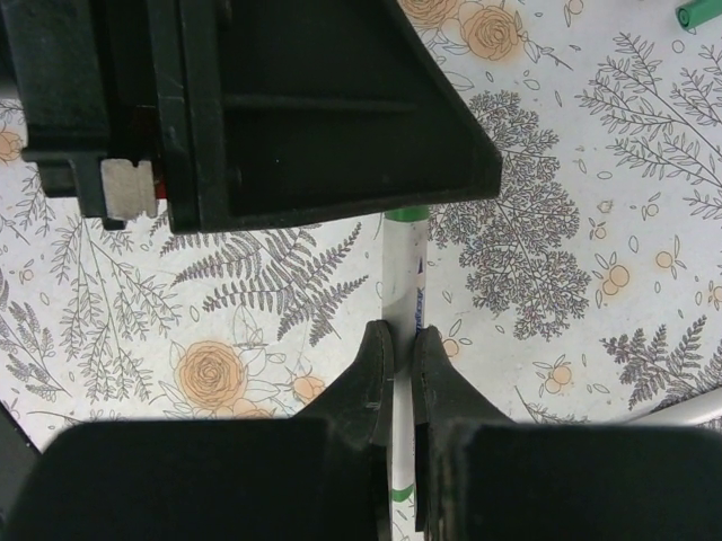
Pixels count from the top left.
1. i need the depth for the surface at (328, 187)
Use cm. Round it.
11 centimetres
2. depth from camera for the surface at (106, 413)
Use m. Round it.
0.30 metres
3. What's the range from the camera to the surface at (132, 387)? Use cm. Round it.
29 centimetres
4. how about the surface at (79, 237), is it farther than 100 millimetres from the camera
yes
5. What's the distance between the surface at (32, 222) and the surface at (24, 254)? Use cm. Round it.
2 centimetres
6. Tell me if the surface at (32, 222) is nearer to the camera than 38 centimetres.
yes
